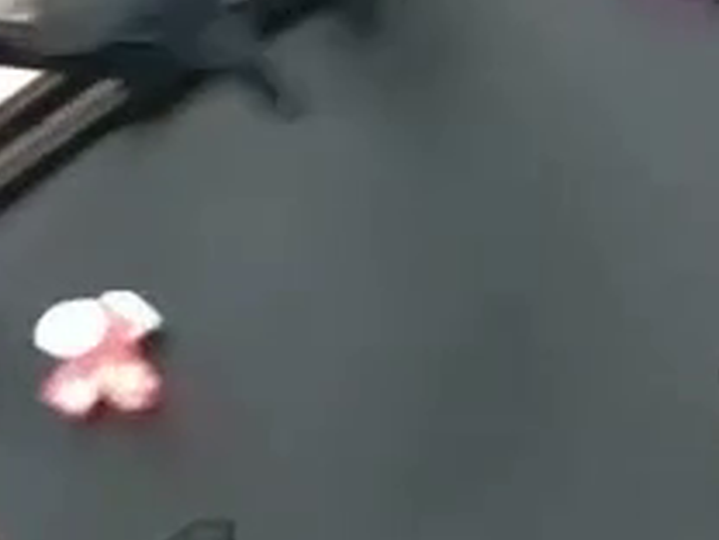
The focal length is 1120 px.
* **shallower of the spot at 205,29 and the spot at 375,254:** spot at 205,29
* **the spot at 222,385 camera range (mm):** 530
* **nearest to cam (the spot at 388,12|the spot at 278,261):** spot at 278,261
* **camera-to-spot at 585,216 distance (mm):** 512
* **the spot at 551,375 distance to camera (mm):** 468
